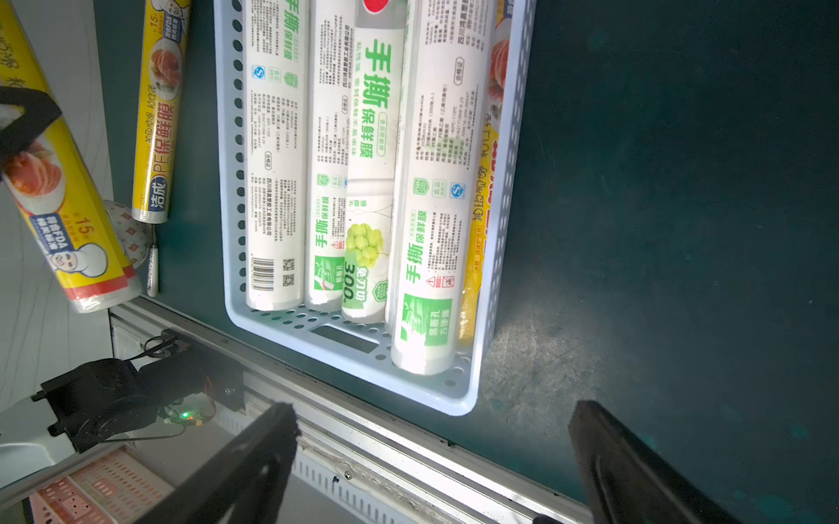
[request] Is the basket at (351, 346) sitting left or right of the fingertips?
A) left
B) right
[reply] A) left
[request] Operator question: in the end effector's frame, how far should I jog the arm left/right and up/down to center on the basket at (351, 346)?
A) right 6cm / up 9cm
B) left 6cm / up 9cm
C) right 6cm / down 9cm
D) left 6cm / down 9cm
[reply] D) left 6cm / down 9cm
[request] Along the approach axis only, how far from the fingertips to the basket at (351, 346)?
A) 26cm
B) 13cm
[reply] B) 13cm
